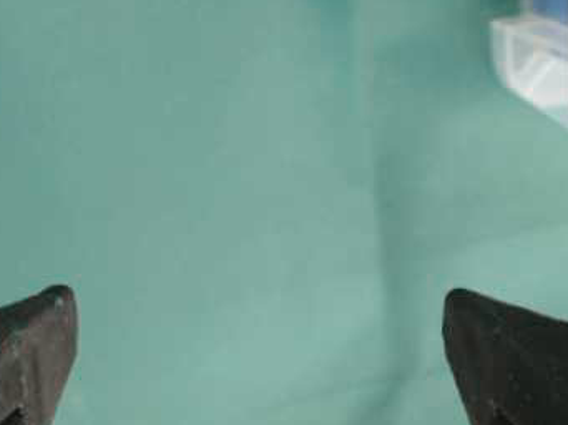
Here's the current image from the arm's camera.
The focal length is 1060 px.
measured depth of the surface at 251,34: 16.0 in
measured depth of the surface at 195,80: 16.0 in
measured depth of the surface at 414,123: 17.1 in
